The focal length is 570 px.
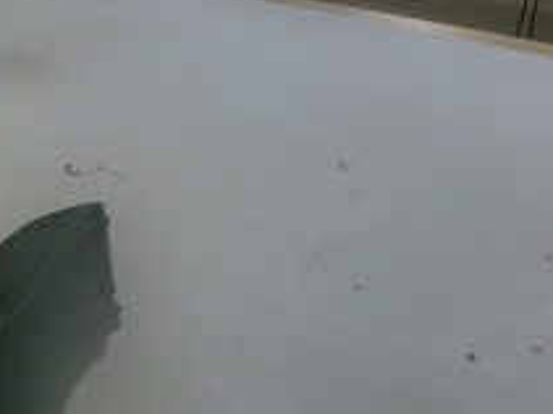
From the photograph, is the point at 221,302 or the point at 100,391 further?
the point at 221,302

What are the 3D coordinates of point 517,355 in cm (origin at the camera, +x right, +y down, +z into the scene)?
(7.5, 4.6, 17.4)

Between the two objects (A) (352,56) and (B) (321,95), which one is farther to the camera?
(A) (352,56)

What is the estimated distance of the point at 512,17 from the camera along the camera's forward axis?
1414 millimetres

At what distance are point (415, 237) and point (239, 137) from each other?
4.64 inches

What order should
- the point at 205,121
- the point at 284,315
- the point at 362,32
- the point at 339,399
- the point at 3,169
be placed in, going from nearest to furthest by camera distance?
1. the point at 339,399
2. the point at 284,315
3. the point at 3,169
4. the point at 205,121
5. the point at 362,32

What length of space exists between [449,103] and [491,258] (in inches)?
5.76

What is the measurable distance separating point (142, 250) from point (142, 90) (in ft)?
0.53

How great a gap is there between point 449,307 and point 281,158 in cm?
12.1

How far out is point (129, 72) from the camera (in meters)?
0.39

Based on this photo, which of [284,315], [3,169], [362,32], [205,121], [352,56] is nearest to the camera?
[284,315]

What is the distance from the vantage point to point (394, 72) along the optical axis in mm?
377

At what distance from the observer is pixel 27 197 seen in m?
0.26

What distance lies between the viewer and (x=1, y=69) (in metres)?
0.40

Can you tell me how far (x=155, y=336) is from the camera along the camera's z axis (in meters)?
0.19

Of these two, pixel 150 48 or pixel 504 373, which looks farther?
pixel 150 48

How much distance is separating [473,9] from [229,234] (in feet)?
4.74

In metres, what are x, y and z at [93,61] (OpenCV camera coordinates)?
(-0.128, -0.102, 0.405)

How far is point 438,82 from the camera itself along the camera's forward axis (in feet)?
1.18

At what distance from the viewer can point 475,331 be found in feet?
0.60

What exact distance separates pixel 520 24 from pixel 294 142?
1.35 m

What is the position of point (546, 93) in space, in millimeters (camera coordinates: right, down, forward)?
(168, -71, 341)

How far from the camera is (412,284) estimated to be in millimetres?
203
